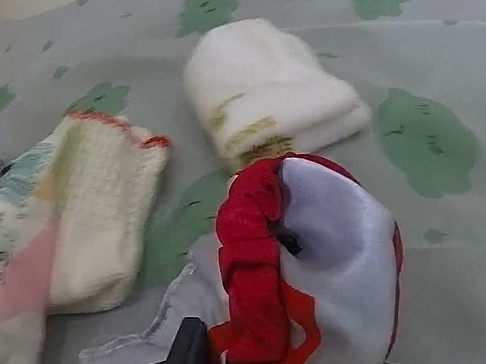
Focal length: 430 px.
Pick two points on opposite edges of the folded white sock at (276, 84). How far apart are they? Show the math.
Physical size ≈ 5.9 cm
Edges: (198, 121), (321, 64)
Size in pixels = √((321 - 198)² + (121 - 64)²) = 136 px
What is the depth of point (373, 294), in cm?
8.7
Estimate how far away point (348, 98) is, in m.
0.159
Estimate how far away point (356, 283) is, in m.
0.088
